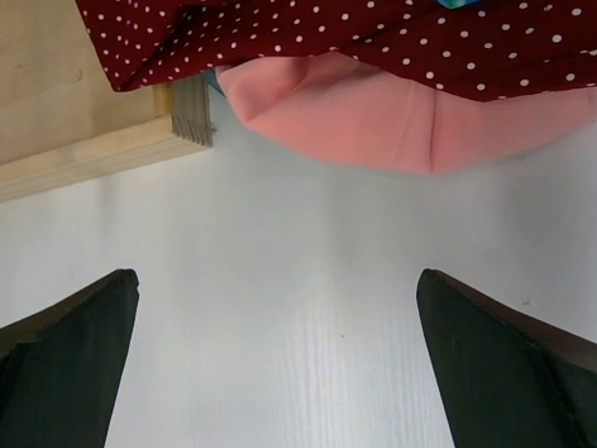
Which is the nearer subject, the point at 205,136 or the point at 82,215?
the point at 205,136

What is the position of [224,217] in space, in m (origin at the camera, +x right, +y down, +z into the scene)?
(-0.058, -0.006, 0.388)

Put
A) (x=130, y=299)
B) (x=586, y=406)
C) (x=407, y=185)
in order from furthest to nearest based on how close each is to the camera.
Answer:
(x=407, y=185)
(x=130, y=299)
(x=586, y=406)

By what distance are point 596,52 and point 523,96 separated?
0.043 metres

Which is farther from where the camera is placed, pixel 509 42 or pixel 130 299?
pixel 509 42

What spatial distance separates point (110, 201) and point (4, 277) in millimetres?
156

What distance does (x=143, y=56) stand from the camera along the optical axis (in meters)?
0.305

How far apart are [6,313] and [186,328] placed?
0.219 meters

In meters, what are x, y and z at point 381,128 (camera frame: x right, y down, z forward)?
(0.041, -0.047, 0.246)

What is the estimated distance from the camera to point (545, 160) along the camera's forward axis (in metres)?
0.301

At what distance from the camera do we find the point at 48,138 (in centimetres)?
47.0

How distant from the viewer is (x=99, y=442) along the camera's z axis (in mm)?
119

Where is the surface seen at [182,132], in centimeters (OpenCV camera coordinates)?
(-8.5, -6.8, 36.1)

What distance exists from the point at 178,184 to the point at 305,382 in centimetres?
18.7

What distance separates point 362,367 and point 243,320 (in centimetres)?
9.6

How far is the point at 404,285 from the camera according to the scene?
0.329m

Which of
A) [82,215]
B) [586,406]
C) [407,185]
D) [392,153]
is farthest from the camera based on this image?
[82,215]

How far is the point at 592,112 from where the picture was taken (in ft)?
0.838

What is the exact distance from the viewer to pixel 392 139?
0.246 metres

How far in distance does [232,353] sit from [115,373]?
0.253 metres

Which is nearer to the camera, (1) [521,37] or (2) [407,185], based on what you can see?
(1) [521,37]

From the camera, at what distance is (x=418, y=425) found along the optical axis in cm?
31.9

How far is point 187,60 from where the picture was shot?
0.288 m
